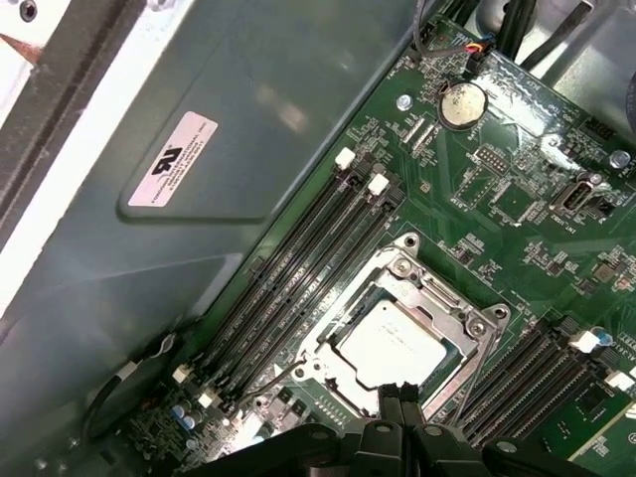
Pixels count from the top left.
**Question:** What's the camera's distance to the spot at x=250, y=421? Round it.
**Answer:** Approximately 23 cm.

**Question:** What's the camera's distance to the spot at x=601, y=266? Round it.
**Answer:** Approximately 18 cm.

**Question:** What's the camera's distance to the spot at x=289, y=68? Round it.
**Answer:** Approximately 12 cm.

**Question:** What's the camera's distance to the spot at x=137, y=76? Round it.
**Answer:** Approximately 6 cm.

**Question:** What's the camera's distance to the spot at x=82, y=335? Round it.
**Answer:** Approximately 13 cm.

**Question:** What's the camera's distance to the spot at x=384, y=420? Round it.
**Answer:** Approximately 12 cm.

